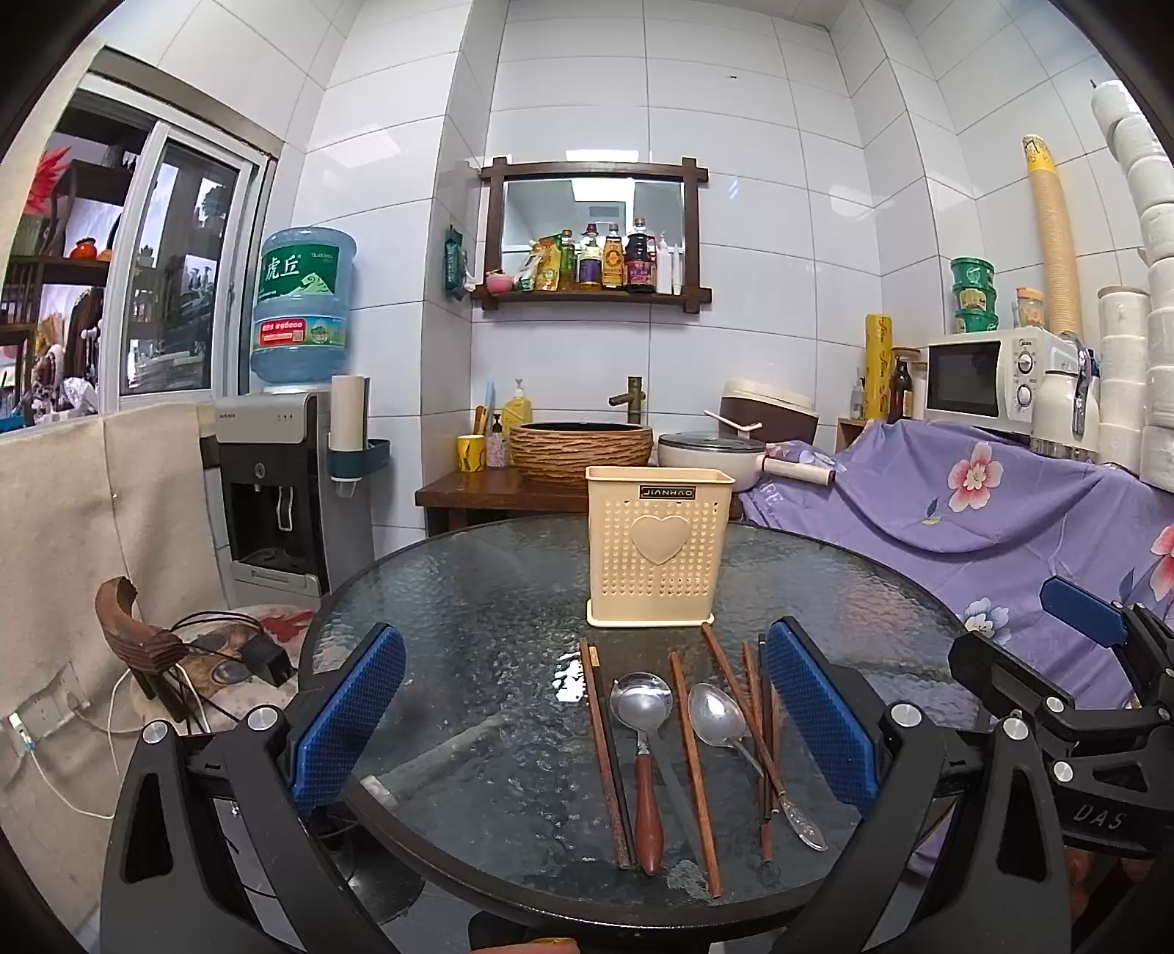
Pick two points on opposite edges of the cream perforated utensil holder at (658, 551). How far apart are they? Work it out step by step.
True size ≈ 13.2 cm
Edge pixels: (589, 547), (723, 547)
Size in pixels = 723 − 589 = 134 px
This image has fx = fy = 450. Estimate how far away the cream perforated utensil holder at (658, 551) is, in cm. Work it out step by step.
Distance = focal length × true size / size in pixels = 450 × 13.2 / 134 = 44.3 cm
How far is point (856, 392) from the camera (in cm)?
134.2
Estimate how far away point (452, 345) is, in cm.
125.2
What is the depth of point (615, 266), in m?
1.273
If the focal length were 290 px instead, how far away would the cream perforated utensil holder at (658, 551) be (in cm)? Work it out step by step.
Distance = focal length × true size / size in pixels = 290 × 13.2 / 134 = 28.6 cm
